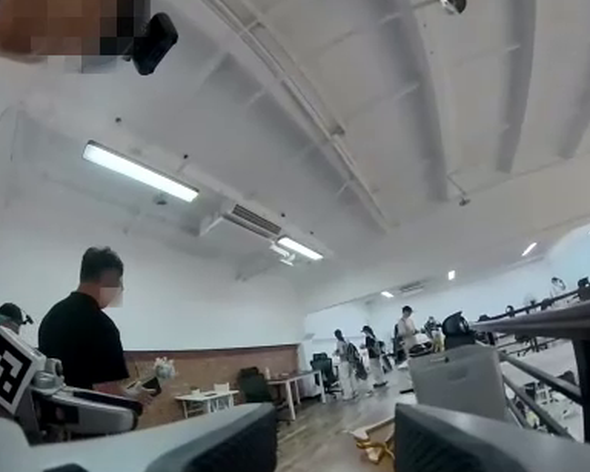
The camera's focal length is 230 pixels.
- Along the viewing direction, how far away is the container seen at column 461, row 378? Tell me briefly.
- 40 centimeters from the camera.
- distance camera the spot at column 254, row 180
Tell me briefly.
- Maybe 330 centimeters.
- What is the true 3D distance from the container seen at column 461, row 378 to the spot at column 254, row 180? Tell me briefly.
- Roughly 326 centimeters in a straight line.
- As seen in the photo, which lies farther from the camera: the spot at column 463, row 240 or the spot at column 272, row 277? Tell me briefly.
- The spot at column 272, row 277 is farther.
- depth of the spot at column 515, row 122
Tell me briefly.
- I'd say 260 centimeters.
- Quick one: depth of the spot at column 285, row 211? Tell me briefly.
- Maybe 396 centimeters.
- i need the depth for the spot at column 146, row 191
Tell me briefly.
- Around 286 centimeters.
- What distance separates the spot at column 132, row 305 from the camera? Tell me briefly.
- Maybe 284 centimeters.
